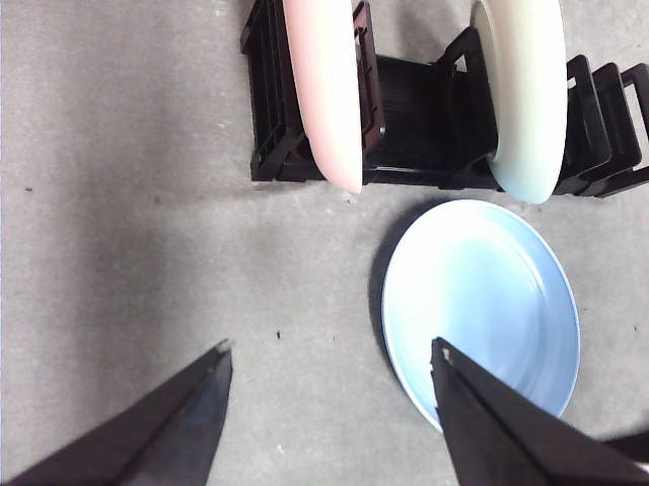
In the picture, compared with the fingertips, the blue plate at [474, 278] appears higher.
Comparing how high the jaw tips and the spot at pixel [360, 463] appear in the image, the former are higher.
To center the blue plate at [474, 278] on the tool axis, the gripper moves 12.5 cm to the right and 10.2 cm down.
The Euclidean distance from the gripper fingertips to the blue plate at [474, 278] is 31.4 cm.
